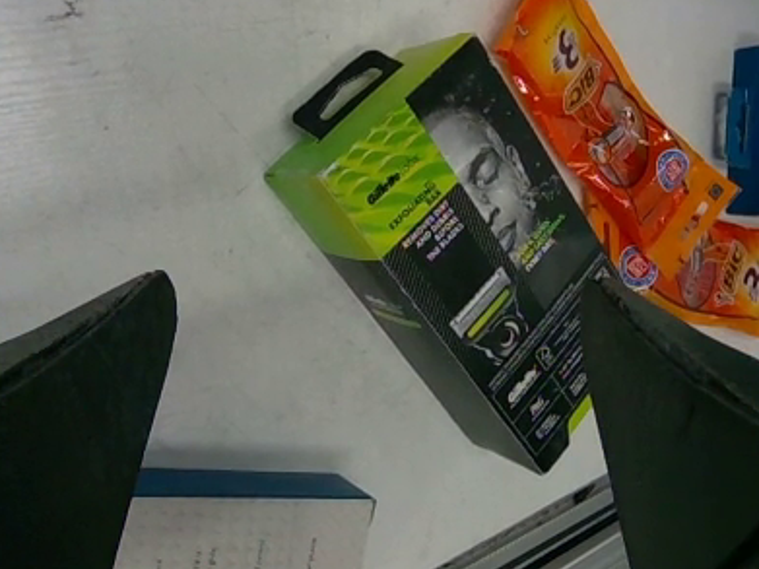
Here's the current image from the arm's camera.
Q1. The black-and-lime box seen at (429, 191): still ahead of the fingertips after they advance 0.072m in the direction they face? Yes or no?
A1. Yes

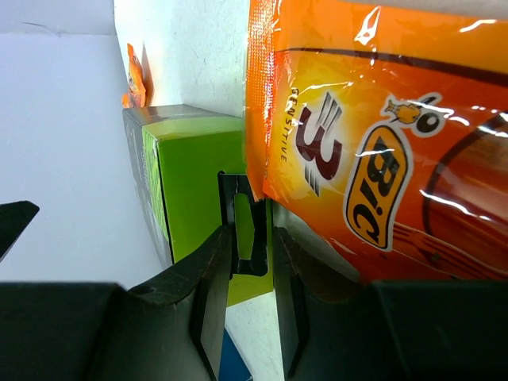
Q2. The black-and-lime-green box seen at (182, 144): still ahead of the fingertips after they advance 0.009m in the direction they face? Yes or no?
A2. Yes

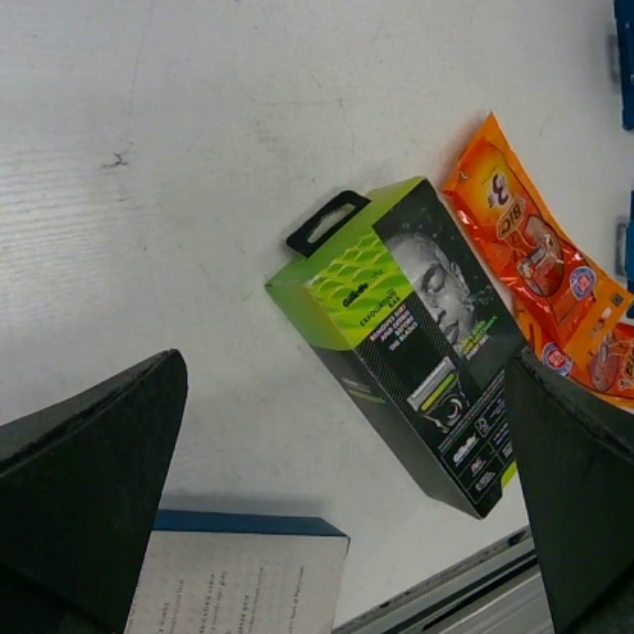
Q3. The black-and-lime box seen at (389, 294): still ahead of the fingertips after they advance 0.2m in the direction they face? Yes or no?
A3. No

